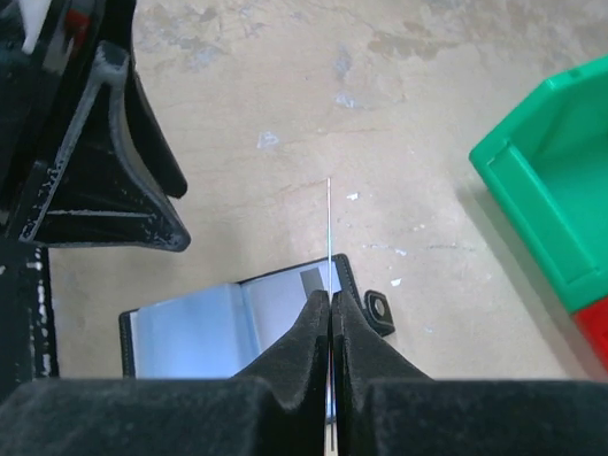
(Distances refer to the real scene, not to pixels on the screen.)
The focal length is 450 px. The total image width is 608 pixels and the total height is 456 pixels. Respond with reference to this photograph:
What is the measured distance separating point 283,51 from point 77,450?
1.320 feet

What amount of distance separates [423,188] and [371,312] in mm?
118

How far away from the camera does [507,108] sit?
34.2 centimetres

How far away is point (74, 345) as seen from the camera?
31.0cm

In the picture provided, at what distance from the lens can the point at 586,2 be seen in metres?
0.38

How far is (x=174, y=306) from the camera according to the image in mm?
300

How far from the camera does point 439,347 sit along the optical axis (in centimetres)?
27.5

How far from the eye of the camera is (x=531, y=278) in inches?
11.20

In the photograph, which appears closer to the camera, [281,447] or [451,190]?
[281,447]

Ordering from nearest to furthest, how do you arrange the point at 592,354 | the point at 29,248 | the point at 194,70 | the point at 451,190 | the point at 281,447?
1. the point at 281,447
2. the point at 592,354
3. the point at 451,190
4. the point at 29,248
5. the point at 194,70

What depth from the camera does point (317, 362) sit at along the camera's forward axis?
8.6cm

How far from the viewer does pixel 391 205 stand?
1.053 ft

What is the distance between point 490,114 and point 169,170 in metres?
0.24

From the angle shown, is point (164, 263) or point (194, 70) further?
point (194, 70)

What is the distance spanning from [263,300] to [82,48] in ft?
0.57

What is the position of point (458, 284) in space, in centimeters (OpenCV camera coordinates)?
(10.2, 3.7, 29.0)

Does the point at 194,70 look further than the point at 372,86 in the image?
Yes

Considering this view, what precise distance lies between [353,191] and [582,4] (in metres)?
0.27

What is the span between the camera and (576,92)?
10.24 inches

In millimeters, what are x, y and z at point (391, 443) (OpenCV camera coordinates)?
(6, 15, 31)

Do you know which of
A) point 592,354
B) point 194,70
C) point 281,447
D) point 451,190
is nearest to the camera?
point 281,447

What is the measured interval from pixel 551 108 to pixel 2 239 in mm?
392

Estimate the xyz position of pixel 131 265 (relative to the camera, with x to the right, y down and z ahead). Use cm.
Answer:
(-12.3, 2.7, 32.9)
